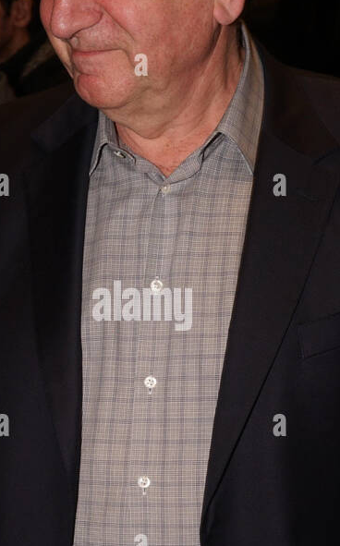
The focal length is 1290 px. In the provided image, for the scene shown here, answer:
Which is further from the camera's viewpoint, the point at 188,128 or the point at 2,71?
the point at 2,71

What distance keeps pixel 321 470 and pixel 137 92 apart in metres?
0.64

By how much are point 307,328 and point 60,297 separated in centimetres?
40

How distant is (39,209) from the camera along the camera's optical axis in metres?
2.11

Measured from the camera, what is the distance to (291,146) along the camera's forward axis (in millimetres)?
2035

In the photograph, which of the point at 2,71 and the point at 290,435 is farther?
the point at 2,71

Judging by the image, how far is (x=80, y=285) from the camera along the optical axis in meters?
2.05

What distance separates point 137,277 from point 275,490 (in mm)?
404

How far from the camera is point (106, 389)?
2.00 m

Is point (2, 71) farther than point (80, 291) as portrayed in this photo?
Yes

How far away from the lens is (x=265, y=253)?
1.94m

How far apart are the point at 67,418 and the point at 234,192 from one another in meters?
0.45

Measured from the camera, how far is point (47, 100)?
2.31m

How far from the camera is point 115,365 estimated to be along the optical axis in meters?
2.01

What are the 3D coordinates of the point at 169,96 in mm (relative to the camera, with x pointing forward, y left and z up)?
(2032, 1, 275)

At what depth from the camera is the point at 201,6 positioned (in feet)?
6.63

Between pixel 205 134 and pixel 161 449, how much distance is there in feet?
1.71

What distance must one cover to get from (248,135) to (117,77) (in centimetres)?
26

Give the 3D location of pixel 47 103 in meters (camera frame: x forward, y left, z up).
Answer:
(2.29, 0.22, 0.30)

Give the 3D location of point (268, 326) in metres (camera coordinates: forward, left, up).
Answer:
(1.90, -0.14, -0.08)

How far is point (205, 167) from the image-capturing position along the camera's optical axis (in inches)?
82.3
